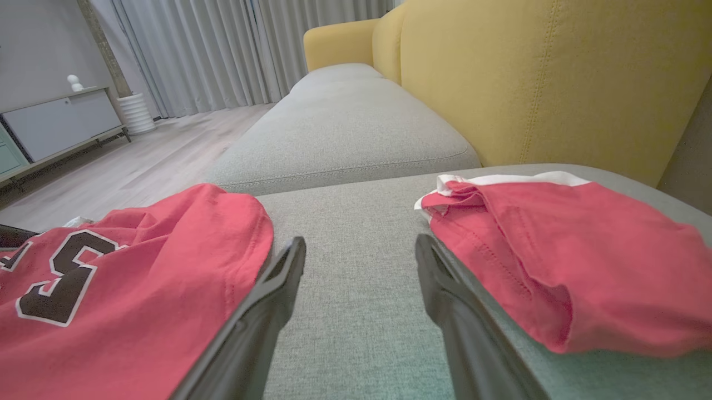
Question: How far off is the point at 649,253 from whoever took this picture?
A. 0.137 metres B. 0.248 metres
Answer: A. 0.137 metres

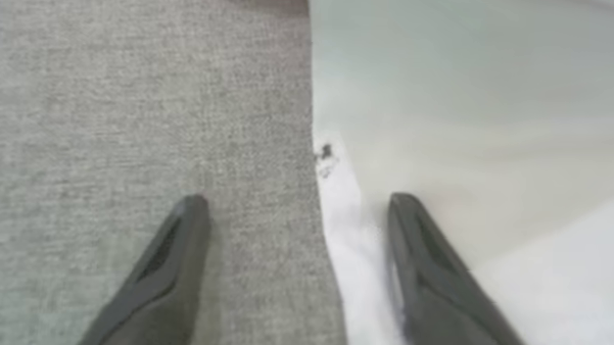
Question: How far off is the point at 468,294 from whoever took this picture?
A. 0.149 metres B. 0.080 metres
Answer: B. 0.080 metres

